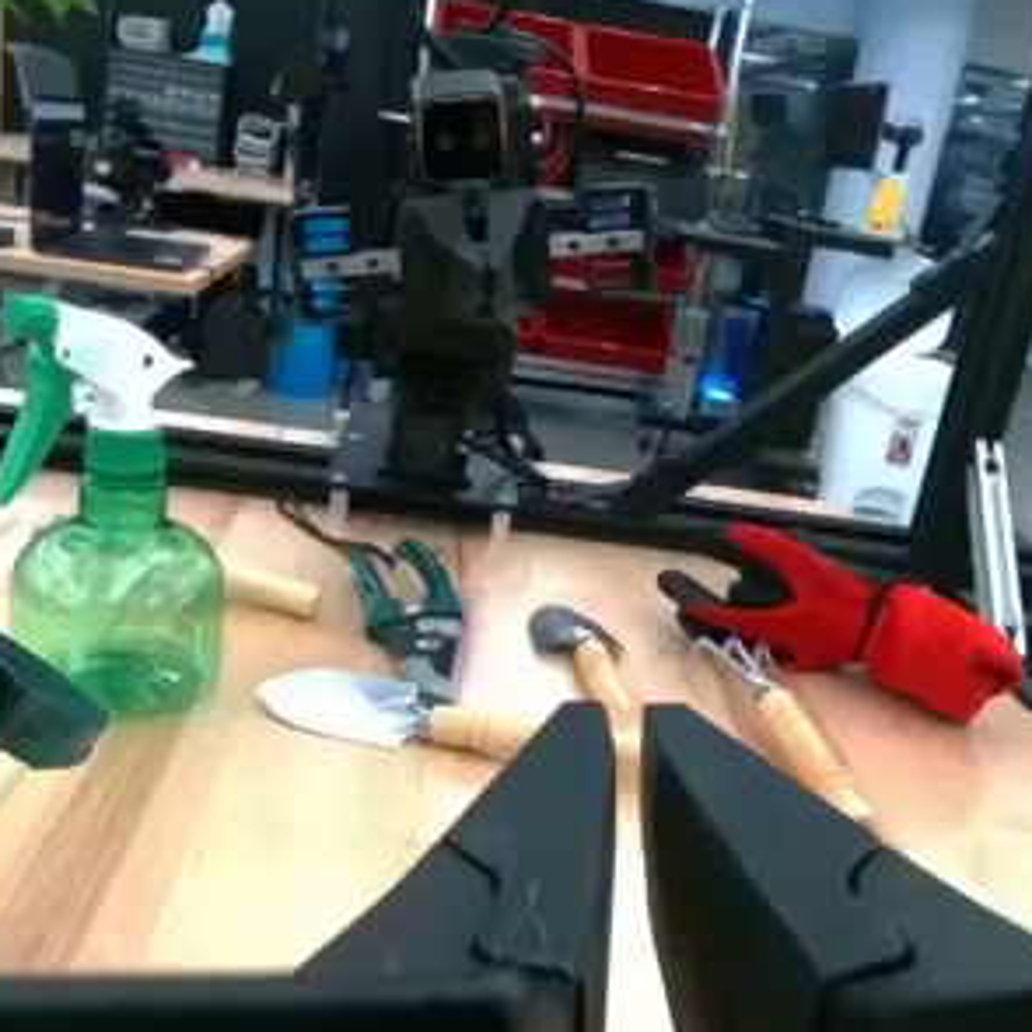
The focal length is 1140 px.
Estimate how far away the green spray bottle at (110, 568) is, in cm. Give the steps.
Real size ~ 16.8 cm
Endpoints: (66, 304), (134, 712)
Size in the image = sqrt((134 - 66)**2 + (712 - 304)**2) = 414 px
Distance = focal length * real size / size in the image = 1140 * 16.8 / 414 = 46.3 cm
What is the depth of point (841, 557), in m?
0.803
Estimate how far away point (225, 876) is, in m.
0.381
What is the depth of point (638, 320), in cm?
473.7
